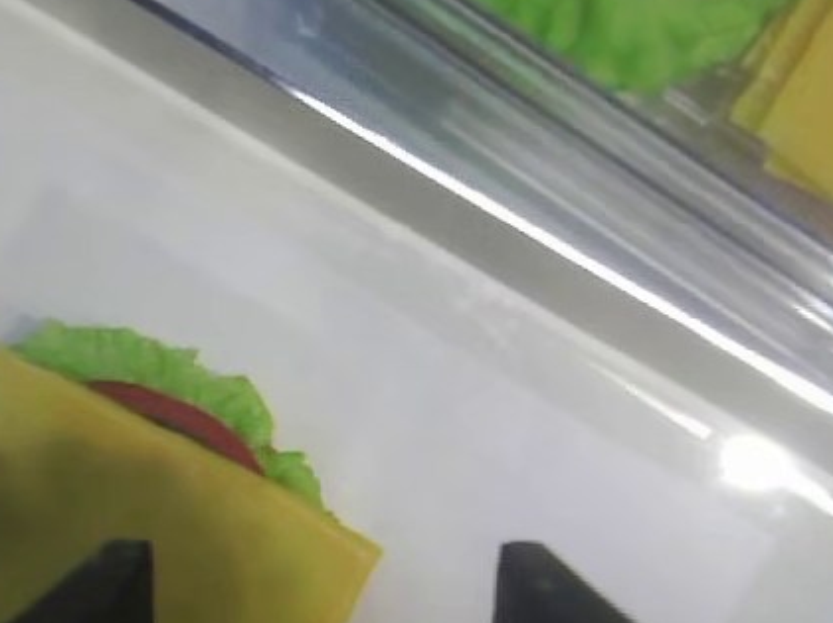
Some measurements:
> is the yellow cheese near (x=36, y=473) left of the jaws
Yep
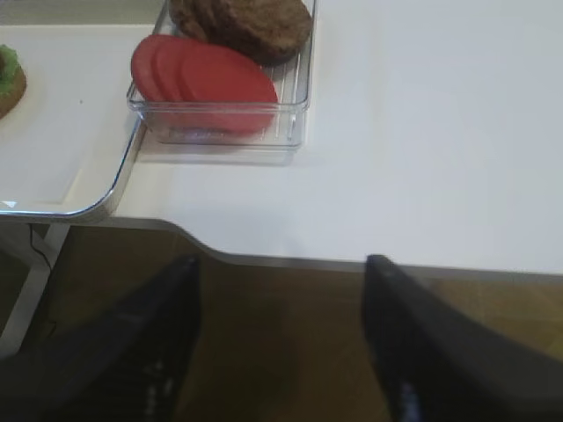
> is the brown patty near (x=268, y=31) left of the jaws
Yep
